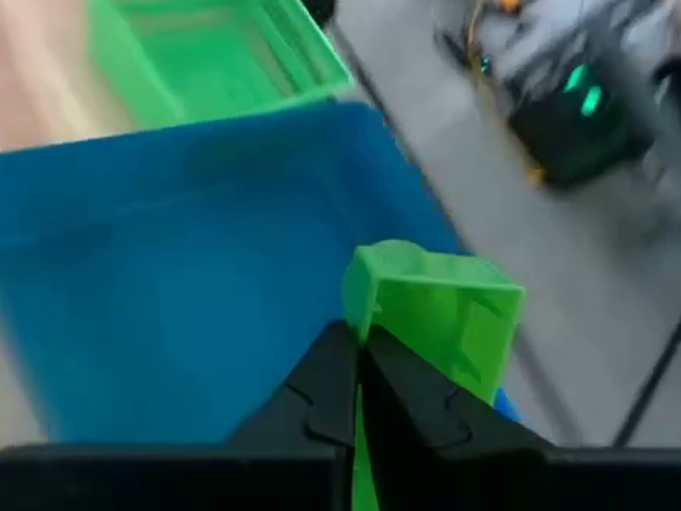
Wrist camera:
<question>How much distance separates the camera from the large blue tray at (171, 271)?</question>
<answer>0.276 meters</answer>
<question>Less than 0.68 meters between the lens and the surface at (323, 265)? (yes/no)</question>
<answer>yes</answer>
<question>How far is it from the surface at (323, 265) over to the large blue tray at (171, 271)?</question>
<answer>0.109 meters</answer>
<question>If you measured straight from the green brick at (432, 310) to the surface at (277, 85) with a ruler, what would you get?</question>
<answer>0.315 meters</answer>
